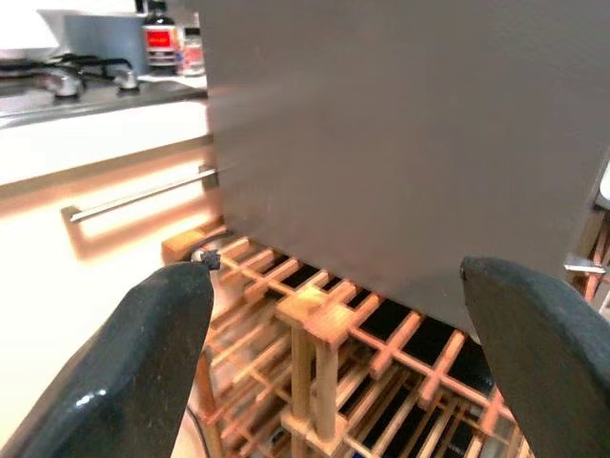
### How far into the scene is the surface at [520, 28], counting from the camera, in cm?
24.6

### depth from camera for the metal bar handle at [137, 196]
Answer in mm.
477

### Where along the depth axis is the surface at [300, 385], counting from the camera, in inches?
18.2

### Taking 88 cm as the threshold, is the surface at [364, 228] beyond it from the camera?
No

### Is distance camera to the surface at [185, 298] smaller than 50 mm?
No

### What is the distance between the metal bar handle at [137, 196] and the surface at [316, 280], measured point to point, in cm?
24.2

